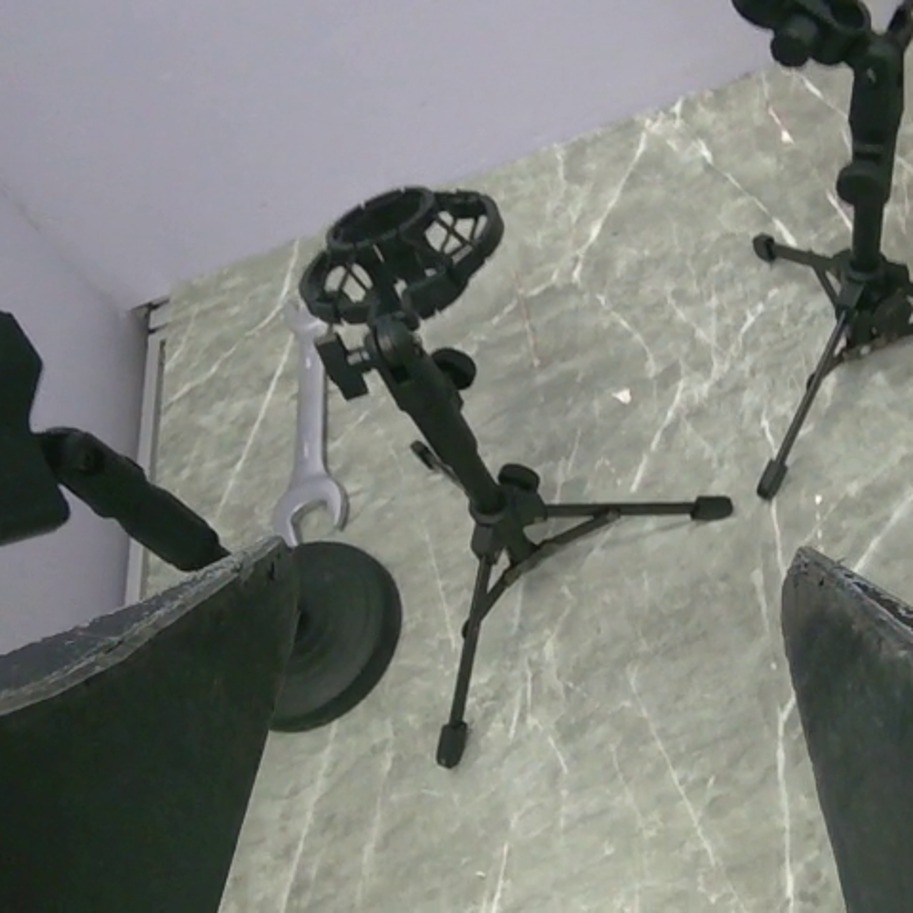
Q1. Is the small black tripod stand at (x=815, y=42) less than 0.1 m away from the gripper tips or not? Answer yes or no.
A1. No

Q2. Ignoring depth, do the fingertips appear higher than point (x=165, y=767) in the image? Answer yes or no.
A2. Yes.

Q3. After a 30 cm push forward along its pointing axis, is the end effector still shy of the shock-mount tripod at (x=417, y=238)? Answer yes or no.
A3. No

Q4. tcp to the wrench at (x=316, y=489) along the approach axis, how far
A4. About 23.3 cm, forward only.

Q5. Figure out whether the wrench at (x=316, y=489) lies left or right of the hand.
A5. I'd say left.

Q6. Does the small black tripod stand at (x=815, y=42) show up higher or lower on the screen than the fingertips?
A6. The small black tripod stand at (x=815, y=42) is higher in the image.

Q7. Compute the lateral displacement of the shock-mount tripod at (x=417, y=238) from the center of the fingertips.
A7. Close to 6.2 cm to the left.

